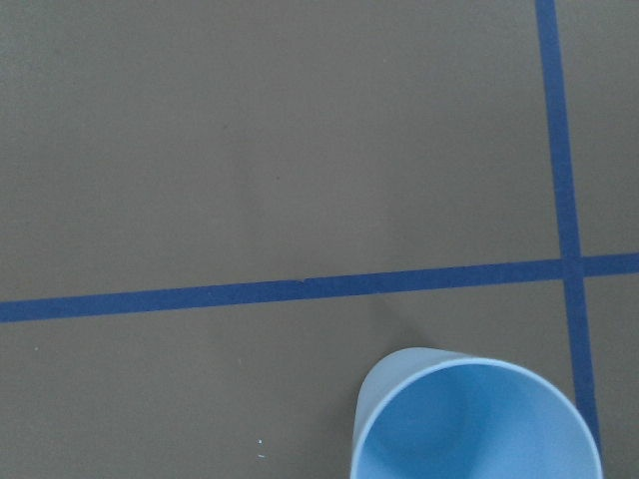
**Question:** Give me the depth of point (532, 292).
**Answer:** About 22.8 centimetres

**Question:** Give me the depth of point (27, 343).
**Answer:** About 22.4 centimetres

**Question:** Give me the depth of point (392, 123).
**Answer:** About 22.9 centimetres

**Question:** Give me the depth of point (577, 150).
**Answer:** About 23.0 centimetres

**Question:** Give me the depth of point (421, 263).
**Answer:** About 22.7 centimetres

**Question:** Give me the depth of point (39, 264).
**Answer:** About 22.5 centimetres

